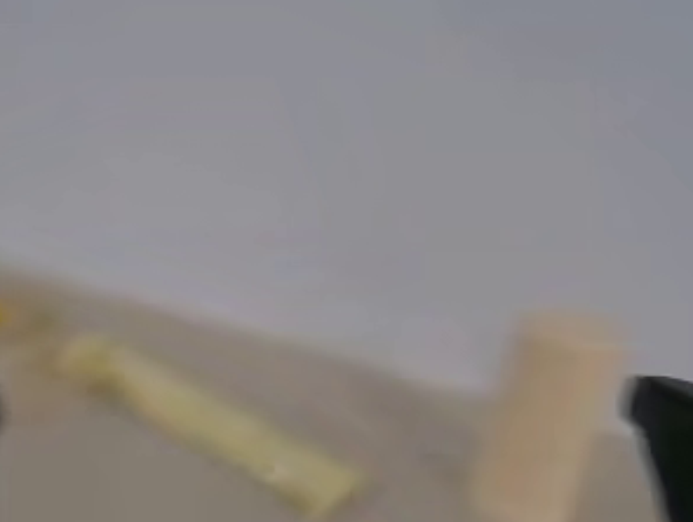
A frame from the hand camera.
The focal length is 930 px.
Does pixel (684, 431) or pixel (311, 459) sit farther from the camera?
pixel (311, 459)

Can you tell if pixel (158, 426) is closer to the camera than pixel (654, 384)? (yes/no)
No.

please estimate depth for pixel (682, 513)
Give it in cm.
9.2

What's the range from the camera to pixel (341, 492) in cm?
50.7

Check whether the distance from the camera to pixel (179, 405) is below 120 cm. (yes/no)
Yes.

